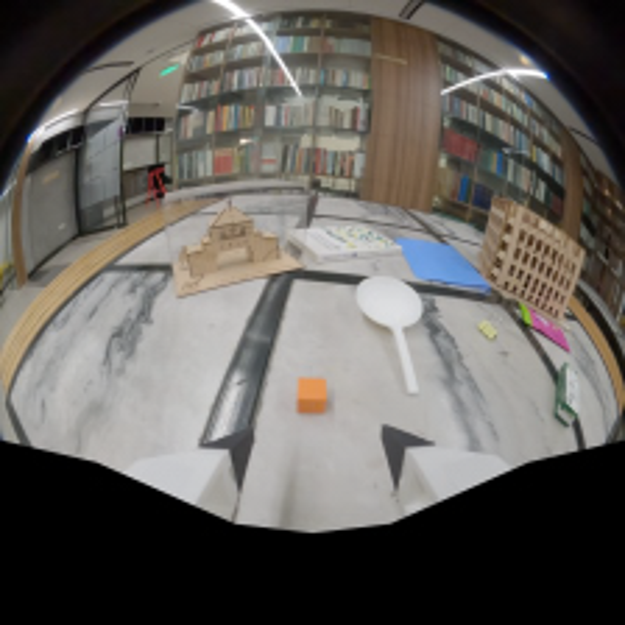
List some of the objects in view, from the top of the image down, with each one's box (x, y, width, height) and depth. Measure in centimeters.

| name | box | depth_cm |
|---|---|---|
| white book | [259, 142, 23, 31] | 183.2 |
| wooden castle model | [173, 204, 128, 92] | 53.3 |
| white book | [287, 226, 115, 36] | 65.0 |
| blue folder | [396, 237, 95, 56] | 65.3 |
| white plastic spoon | [357, 276, 64, 117] | 40.3 |
| small yellow object | [480, 321, 17, 19] | 38.2 |
| orange cube | [299, 379, 27, 34] | 24.1 |

